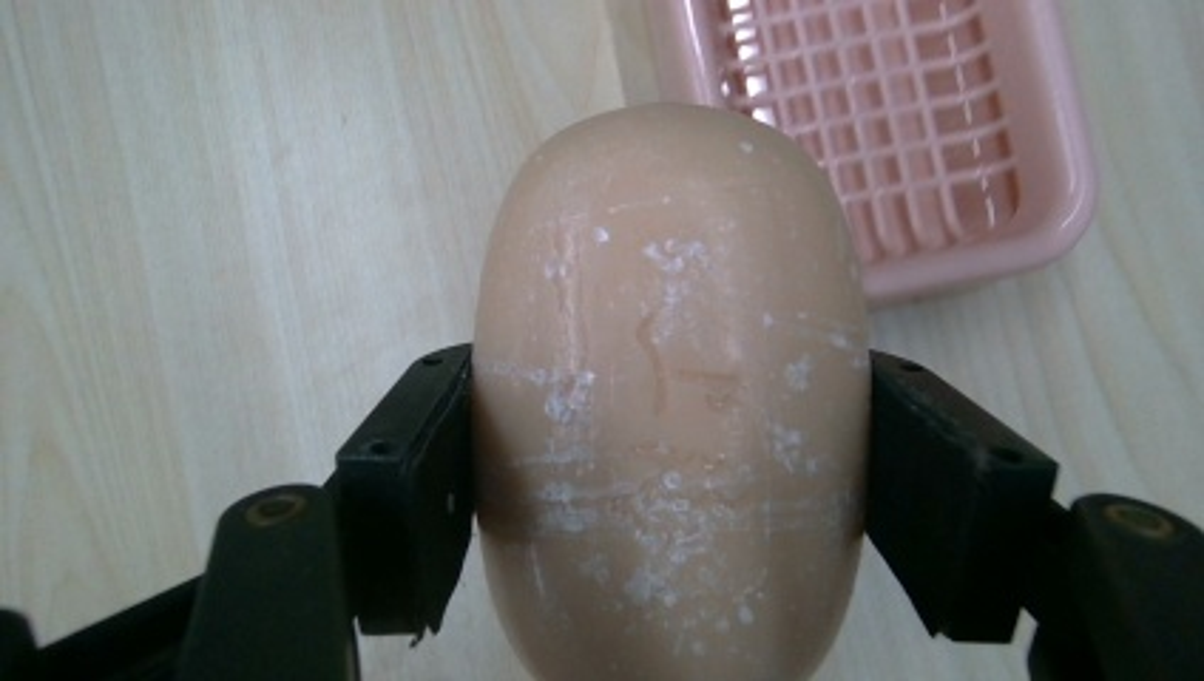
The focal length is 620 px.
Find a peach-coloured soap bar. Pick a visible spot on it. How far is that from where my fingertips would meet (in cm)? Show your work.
Where the fingertips would meet: at (649, 376), depth ~ 11.2 cm
Peach-coloured soap bar: at (671, 367), depth ~ 6.8 cm
Ahead = object depth - fingertip depth = 6.8 - 11.2 = -4.4 cm
Right of the fingertips ~ -0.1 cm
Down from the fingertips ~ -0.3 cm
Straight-line distance = sqrt(ahead**2 + right**2 + down**2) = sqrt((-4.4)**2 + (-0.1)**2 + (-0.3)**2) = 4.4 cm
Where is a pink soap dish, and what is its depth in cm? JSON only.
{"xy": [918, 89], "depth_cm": 15.3}
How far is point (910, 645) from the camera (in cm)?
16.0
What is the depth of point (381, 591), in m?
0.07
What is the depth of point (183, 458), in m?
0.17
